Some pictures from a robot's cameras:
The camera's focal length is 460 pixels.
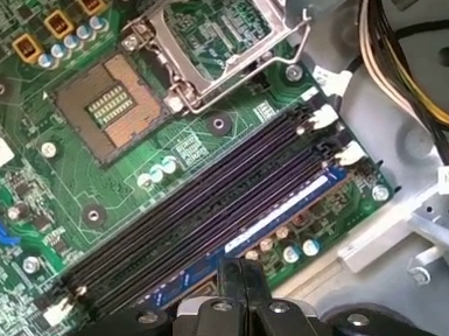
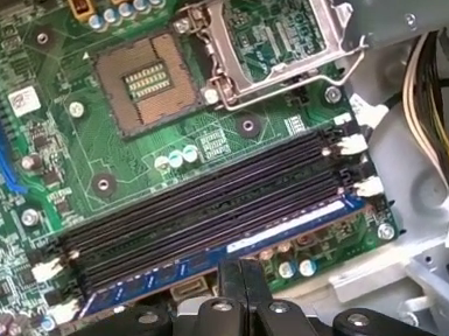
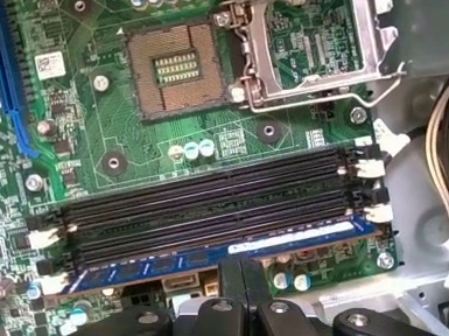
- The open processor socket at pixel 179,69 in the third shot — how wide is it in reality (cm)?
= 3.9
